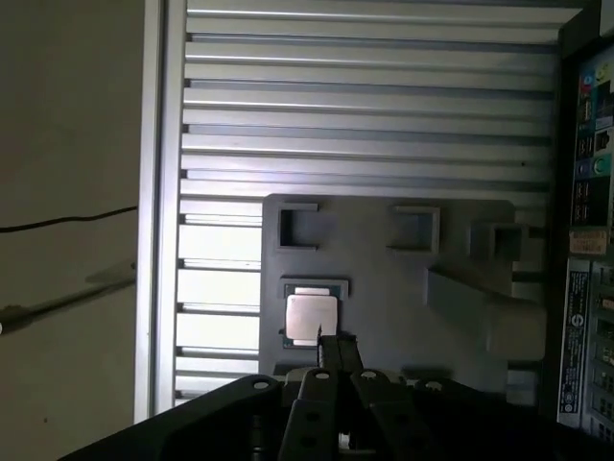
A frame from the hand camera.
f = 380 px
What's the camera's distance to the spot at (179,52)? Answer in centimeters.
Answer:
33.1cm.
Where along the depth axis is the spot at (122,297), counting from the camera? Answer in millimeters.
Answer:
Close to 1167mm.
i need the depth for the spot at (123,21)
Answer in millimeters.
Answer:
1132mm or so.
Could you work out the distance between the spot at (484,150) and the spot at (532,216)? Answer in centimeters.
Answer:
That's roughly 7.2cm.
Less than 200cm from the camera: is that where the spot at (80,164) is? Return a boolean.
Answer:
True
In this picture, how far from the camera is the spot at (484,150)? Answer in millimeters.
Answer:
About 329mm.
